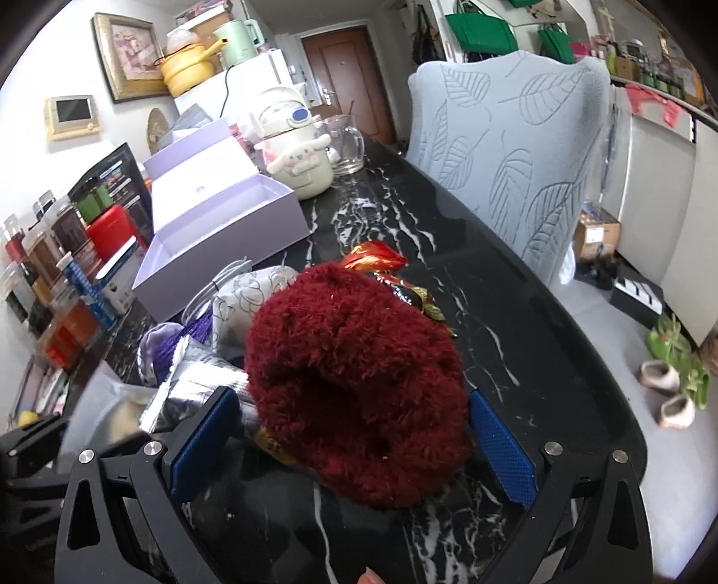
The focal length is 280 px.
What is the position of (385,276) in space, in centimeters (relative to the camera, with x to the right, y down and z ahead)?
(1.9, -1.8, 16.0)

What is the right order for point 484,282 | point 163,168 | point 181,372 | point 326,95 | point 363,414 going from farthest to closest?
point 326,95
point 163,168
point 484,282
point 181,372
point 363,414

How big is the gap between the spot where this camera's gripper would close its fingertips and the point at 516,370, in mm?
94

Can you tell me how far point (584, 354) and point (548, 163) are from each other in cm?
22.9

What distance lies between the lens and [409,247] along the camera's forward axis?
0.249 meters

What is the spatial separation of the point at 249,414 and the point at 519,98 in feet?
1.487

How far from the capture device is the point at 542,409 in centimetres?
11.6

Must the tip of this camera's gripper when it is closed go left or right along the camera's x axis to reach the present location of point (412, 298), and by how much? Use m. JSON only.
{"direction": "right", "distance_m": 0.029}

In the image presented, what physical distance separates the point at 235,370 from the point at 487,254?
8.28 inches

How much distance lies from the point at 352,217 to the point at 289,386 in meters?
0.269

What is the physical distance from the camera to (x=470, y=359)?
0.501 ft

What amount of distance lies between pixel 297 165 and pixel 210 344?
29.1 cm

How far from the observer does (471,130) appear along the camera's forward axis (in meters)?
0.356

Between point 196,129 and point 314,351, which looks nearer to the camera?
point 314,351

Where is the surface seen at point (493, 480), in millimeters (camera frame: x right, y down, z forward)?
(67, 83, 100)

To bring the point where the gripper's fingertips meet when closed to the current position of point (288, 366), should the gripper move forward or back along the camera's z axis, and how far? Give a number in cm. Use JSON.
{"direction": "back", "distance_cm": 3.7}

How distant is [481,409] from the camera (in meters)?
0.092

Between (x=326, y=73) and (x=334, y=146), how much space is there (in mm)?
3754

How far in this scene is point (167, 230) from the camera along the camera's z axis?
39.9 cm

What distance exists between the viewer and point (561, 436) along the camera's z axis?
10.2cm

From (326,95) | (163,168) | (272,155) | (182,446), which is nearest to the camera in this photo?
(182,446)

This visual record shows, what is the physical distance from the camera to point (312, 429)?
0.094 meters

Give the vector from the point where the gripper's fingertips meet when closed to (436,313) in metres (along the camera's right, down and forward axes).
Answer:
(0.044, -0.033, 0.015)

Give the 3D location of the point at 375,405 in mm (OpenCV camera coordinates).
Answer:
(7, 33, 88)

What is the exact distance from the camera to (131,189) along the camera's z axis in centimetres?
41.5

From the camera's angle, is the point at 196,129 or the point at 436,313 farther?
the point at 196,129

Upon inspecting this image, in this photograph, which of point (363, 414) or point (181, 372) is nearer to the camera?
point (363, 414)
